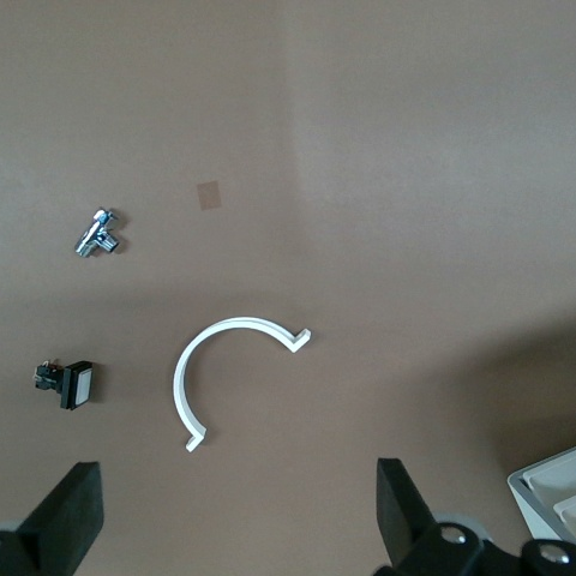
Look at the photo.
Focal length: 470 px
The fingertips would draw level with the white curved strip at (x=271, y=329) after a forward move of 36.0 cm.
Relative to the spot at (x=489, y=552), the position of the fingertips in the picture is higher.
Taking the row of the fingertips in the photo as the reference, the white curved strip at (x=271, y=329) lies above it.
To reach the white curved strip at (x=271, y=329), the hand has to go right.
